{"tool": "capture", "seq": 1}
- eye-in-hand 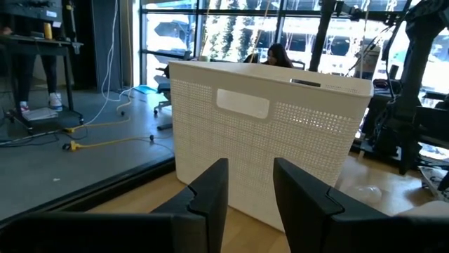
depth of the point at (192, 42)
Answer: It's roughly 4.02 m from the lens.
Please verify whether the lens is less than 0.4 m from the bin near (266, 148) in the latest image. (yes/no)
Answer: yes
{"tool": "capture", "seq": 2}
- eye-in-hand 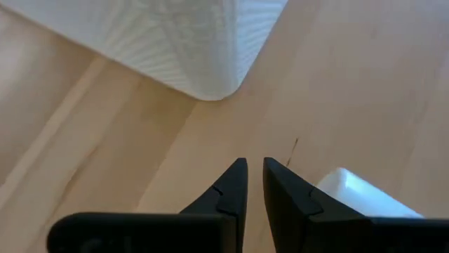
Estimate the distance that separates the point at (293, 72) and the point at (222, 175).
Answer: 0.11 m or so.
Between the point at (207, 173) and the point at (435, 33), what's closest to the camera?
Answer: It's the point at (207, 173).
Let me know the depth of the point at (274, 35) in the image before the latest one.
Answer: Estimated at 3.24 m.
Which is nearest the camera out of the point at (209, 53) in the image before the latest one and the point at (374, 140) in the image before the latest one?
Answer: Closer: the point at (374, 140) in the image before the latest one
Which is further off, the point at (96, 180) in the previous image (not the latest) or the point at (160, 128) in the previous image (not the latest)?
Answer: The point at (160, 128) in the previous image (not the latest), by depth.
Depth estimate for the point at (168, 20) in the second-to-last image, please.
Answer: 4.18 m, roughly.
